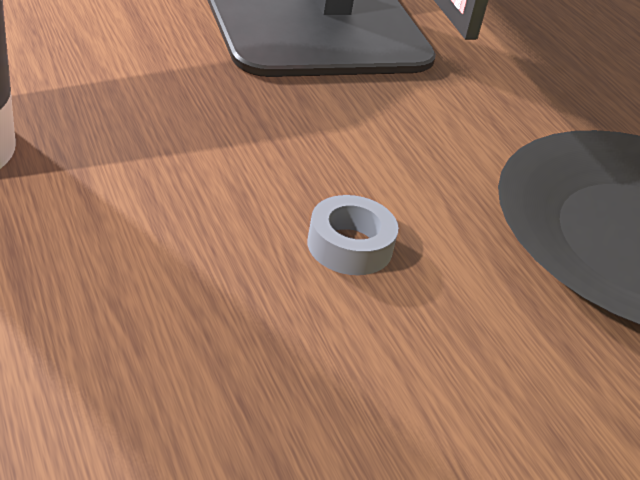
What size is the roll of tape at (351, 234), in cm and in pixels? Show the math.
Actual size ~ 5.1 cm
Opposite edges: (310, 226), (394, 243)
Size in the image = sqrt((394 - 310)**2 + (243 - 226)**2) = 86 px
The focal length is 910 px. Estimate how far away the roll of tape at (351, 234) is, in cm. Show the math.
Distance = focal length * actual size / size in the image = 910 * 5.1 / 86 = 54.0 cm
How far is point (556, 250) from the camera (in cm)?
56.3
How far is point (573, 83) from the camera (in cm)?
75.7
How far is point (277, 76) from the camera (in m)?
0.697
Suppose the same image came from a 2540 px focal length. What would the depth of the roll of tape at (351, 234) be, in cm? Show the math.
Distance = focal length * actual size / size in the image = 2540 * 5.1 / 86 = 150.6 cm
